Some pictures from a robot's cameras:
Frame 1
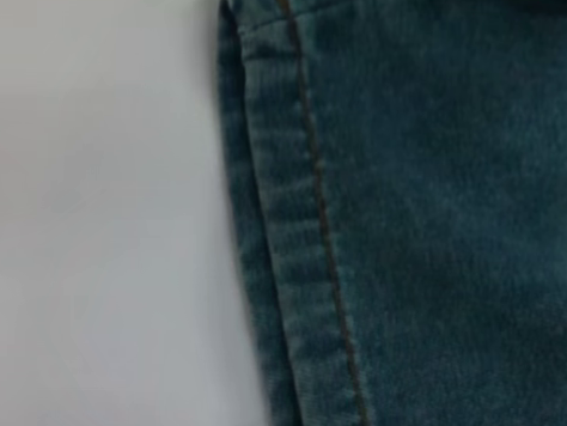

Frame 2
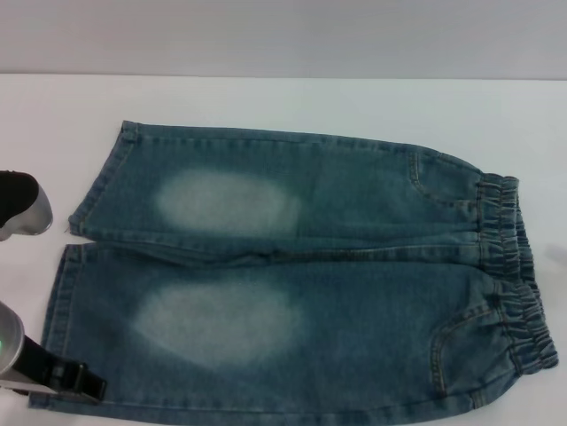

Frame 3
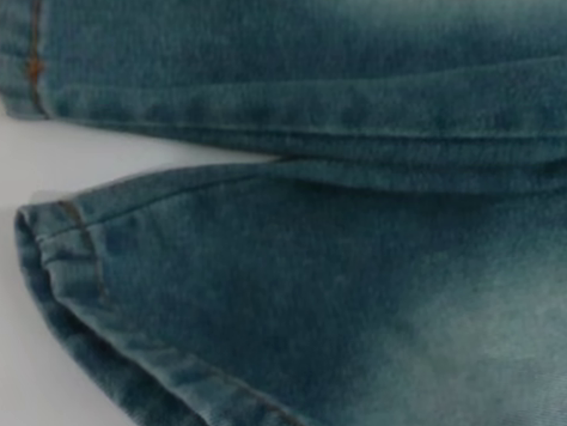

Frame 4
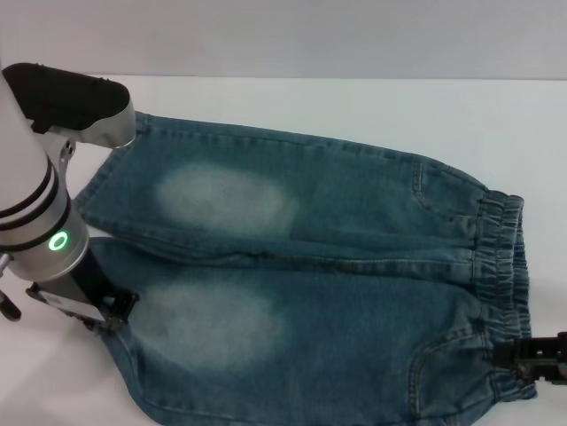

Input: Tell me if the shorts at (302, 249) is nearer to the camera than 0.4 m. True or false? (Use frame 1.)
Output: True.
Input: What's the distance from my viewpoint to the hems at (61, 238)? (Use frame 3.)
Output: Approximately 0.215 m.
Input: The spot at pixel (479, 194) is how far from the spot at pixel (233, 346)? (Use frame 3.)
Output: Approximately 0.080 m.
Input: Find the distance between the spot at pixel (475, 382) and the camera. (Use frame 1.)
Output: Its depth is about 0.182 m.
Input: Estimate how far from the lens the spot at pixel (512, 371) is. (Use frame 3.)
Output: The camera is 0.189 m from the spot at pixel (512, 371).
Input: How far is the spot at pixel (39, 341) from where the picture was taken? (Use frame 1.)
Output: I'd say 0.183 m.
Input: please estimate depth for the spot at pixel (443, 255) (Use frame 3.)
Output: Its depth is about 0.200 m.
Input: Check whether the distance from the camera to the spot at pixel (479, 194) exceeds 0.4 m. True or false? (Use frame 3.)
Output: False.
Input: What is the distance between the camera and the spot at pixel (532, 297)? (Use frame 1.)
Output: 0.183 m from the camera.
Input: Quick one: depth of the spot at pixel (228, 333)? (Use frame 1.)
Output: About 0.185 m.
